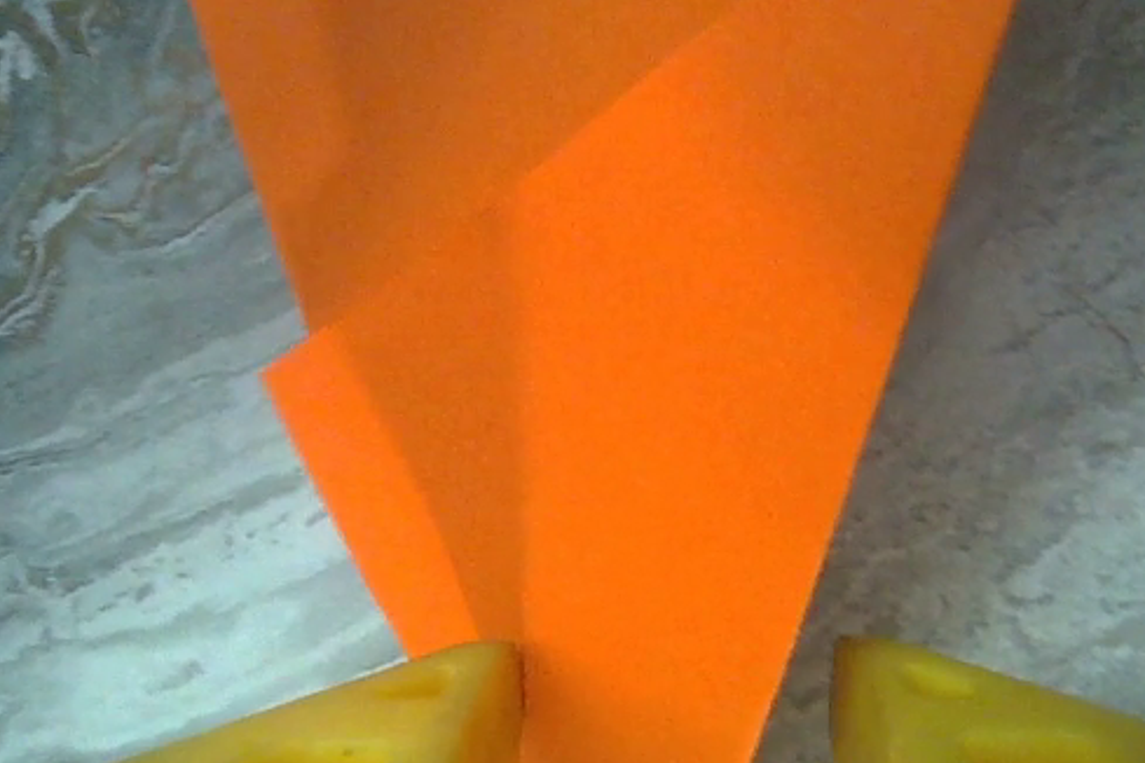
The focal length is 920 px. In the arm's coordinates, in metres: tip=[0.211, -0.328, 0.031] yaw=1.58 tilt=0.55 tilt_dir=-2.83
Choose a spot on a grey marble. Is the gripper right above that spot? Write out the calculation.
Grey marble: at (1122, 497)
Spot straight below the gripper: (693, 653)
Gap right in the image ≈ 0.047 m
Gap up in the image ≈ 0.019 m
Image right, in the arm's axes = (cos(yaw), sin(yaw)) = (cos(1.58), sin(1.58)) = (-0.009, 1.000)
Image up, in the arm's axes = (-sin(yaw), cos(yaw)) = (-1.000, -0.009)
Move = gap right · image right + gap up · image up = 0.047 · (-0.009, 1.000) + 0.019 · (-1.000, -0.009) = (-0.019, 0.047) m
New position = tip + move = (0.211, -0.328) + (-0.019, 0.047) = (0.192, -0.281) m
Distance to move = √((-0.019)² + 0.047²) = 0.051 m
Lined up (within 0.02 m)? 0.051 ≥ 0.02, so no
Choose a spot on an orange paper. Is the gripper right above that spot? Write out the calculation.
Orange paper: at (602, 73)
Spot straight below the gripper: (693, 653)
Gap right in the image ≈ -0.010 m
Gap up in the image ≈ 0.069 m
Image right, in the arm's axes = (cos(yaw), sin(yaw)) = (cos(1.58), sin(1.58)) = (-0.009, 1.000)
Image up, in the arm's axes = (-sin(yaw), cos(yaw)) = (-1.000, -0.009)
Move = gap right · image right + gap up · image up = -0.010 · (-0.009, 1.000) + 0.069 · (-1.000, -0.009) = (-0.069, -0.011) m
New position = tip + move = (0.211, -0.328) + (-0.069, -0.011) = (0.142, -0.339) m
Distance to move = √((-0.069)² + (-0.011)²) = 0.070 m
Lined up (within 0.02 m)? 0.070 ≥ 0.02, so no
